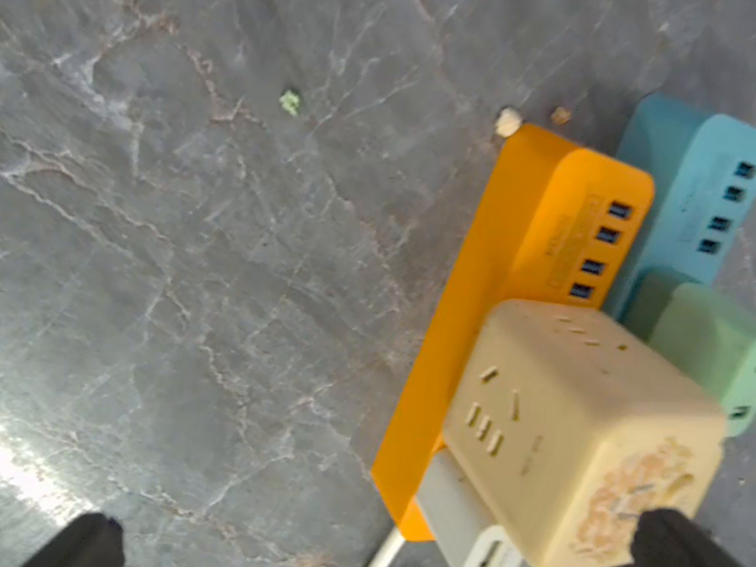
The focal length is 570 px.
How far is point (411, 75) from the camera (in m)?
0.189
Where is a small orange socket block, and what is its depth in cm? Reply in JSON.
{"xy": [564, 202], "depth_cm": 19.2}
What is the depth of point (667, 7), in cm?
21.9
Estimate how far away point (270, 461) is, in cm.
22.6
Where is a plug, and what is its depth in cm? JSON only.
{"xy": [580, 430], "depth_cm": 14.9}
